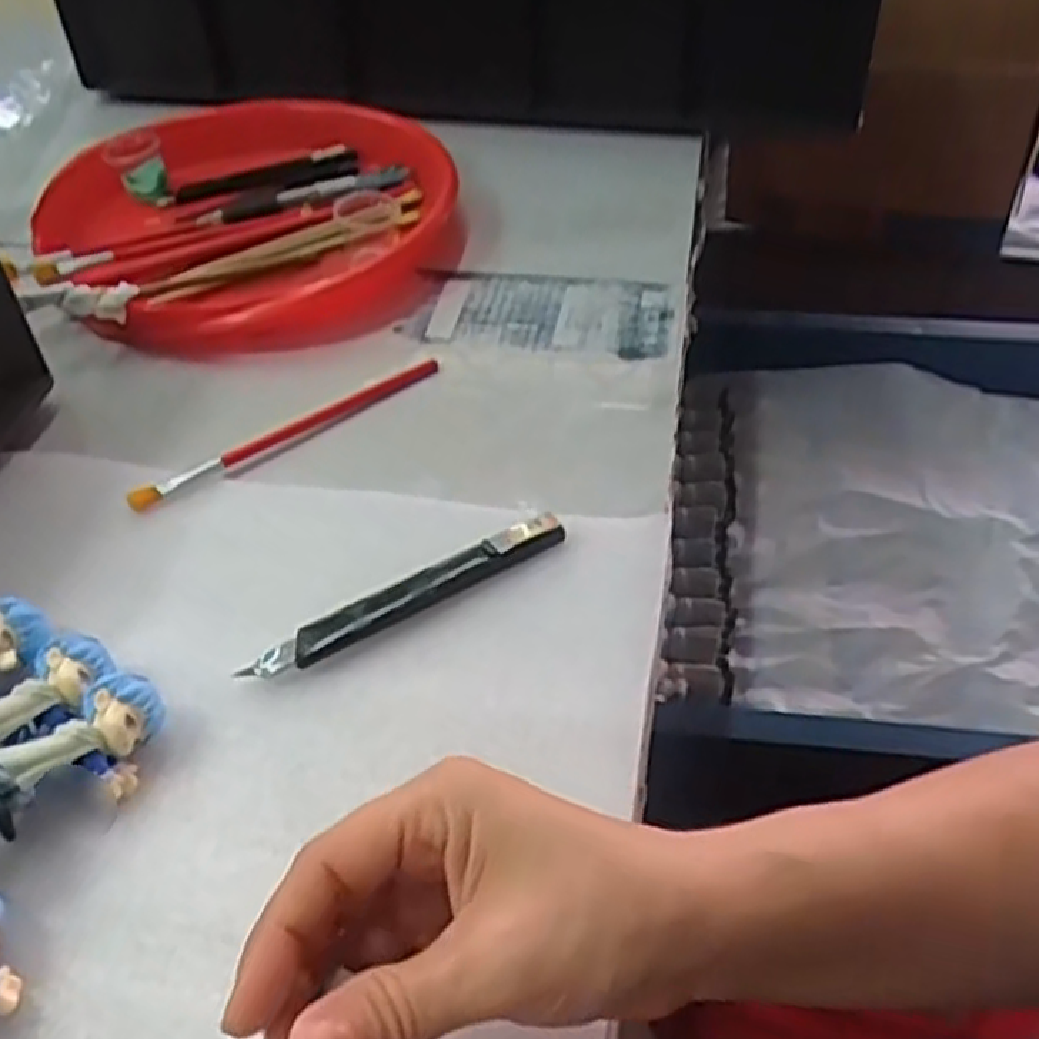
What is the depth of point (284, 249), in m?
0.620
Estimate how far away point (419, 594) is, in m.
0.400
